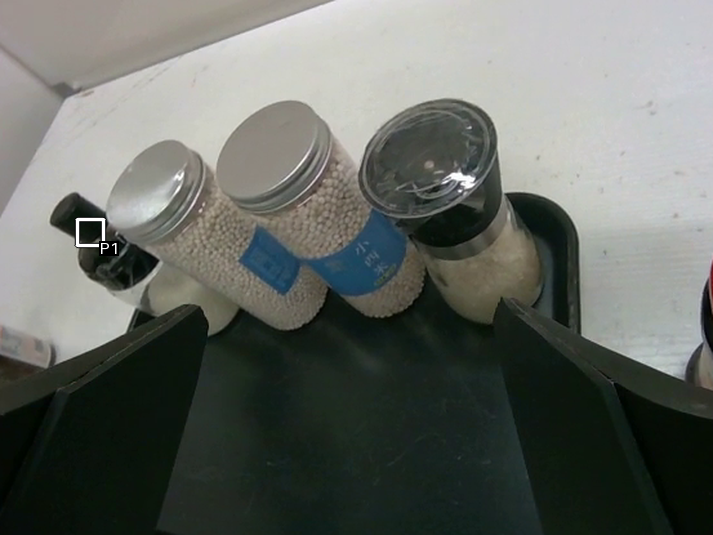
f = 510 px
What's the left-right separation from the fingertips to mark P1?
Probably 165 millimeters to the left.
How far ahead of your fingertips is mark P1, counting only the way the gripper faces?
Around 128 millimeters forward.
